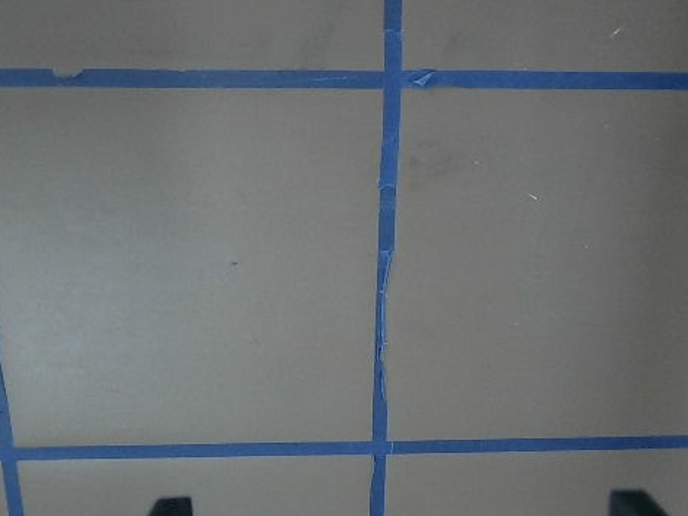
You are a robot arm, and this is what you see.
- Please tell me the depth of the point at (370, 56) as seen from the camera. [centimeters] Roughly is fine. Digits only.
= 38
- The point at (181, 474) is how far from the camera in centimeters? Roughly is fine. Digits only.
= 45
- Can you tell how far the point at (505, 46) is from the camera in centimeters? Roughly is fine. Digits only.
= 39
- Tell me how far it is between the point at (288, 37) and the point at (210, 282). [centimeters] Roughly is fine. Digits only.
= 15
- Estimate depth: the point at (288, 37). [centimeters] Roughly is fine. Digits only.
= 38
- What depth does the camera see the point at (210, 282) at in centimeters? Roughly is fine. Digits only.
= 42
- What is the depth value of the point at (571, 192) in centimeters? Roughly is fine. Digits only.
= 41
